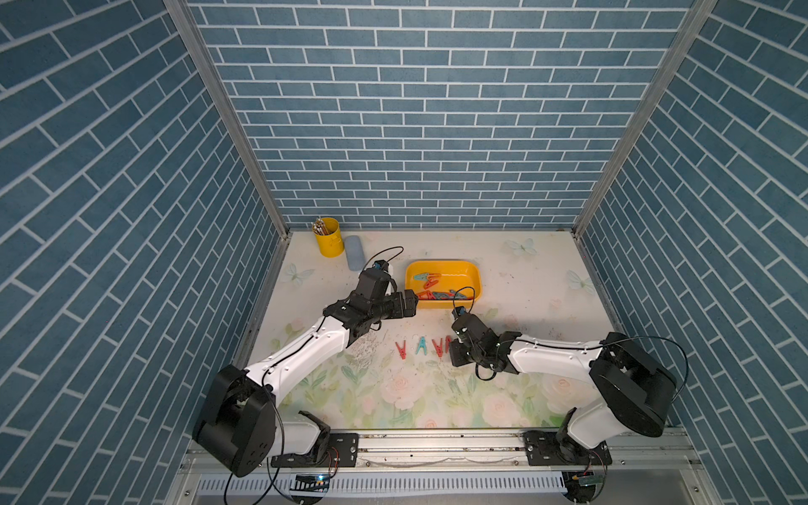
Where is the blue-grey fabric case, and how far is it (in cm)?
(355, 254), 112.5 cm
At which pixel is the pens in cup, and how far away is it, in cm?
(318, 227), 100.0 cm
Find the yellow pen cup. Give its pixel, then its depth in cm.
(331, 244), 107.7 cm
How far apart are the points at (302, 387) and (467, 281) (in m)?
0.600
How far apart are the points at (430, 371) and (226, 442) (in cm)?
54.9
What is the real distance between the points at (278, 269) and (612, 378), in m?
1.047
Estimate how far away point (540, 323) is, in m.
0.984
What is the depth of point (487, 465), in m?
0.739
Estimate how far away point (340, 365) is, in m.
0.888
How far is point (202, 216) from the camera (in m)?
0.801
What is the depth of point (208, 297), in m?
0.831
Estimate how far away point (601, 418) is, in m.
0.543
